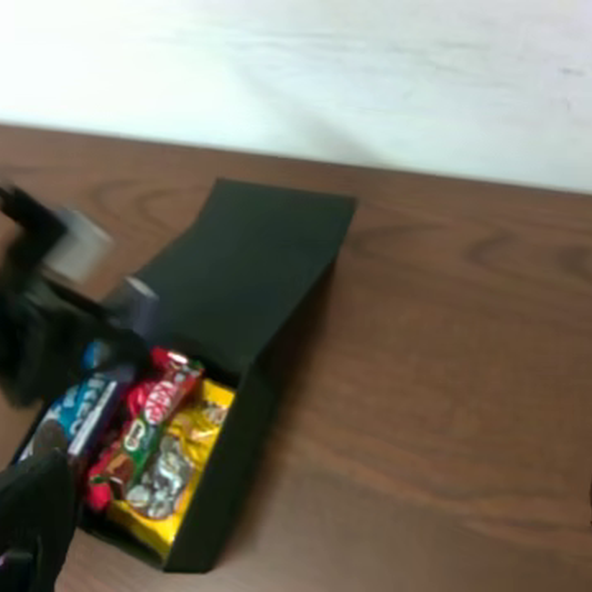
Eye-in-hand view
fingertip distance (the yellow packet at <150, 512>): 0.43m
